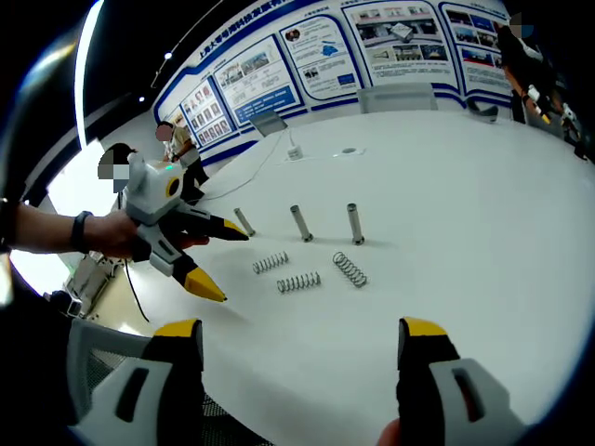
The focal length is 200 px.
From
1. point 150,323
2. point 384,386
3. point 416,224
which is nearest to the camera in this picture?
point 384,386

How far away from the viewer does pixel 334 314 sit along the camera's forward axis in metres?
0.188

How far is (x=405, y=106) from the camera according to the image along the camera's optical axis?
0.757m

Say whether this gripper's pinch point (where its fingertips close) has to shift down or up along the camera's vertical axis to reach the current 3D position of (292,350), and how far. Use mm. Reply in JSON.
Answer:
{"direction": "down", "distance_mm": 60}

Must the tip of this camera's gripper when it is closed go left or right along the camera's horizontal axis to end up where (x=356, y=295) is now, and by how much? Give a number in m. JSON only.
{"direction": "right", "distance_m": 0.055}

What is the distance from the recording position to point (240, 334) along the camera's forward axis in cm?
20.1

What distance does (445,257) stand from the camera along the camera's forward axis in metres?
0.180

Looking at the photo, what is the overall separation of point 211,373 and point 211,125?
138.07 inches

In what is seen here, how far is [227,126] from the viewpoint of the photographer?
2641mm

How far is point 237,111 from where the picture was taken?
236.4cm

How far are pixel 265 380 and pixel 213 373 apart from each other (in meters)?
0.071

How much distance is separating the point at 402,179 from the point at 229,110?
296.7 centimetres

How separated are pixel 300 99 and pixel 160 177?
2.342 meters

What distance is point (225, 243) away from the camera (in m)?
0.363

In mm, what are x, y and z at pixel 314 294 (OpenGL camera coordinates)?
(15, -73, -215)

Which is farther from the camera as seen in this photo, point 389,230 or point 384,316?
point 389,230

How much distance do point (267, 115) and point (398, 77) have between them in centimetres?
148.9

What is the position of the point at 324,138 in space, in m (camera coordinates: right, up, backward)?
(0.089, 0.342, -0.675)

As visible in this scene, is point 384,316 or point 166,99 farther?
point 166,99

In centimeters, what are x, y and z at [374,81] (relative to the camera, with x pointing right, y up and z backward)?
(74.8, 152.7, -147.6)

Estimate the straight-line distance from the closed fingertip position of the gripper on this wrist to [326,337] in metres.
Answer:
0.066

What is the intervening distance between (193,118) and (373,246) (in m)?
3.783

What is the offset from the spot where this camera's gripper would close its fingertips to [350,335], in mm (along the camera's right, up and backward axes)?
(43, -40, -38)

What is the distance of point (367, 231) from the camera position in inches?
10.22

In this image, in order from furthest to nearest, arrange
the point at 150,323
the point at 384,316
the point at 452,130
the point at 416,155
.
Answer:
the point at 452,130 > the point at 416,155 > the point at 150,323 > the point at 384,316

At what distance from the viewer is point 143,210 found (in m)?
0.166

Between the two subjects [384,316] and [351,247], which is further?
[351,247]
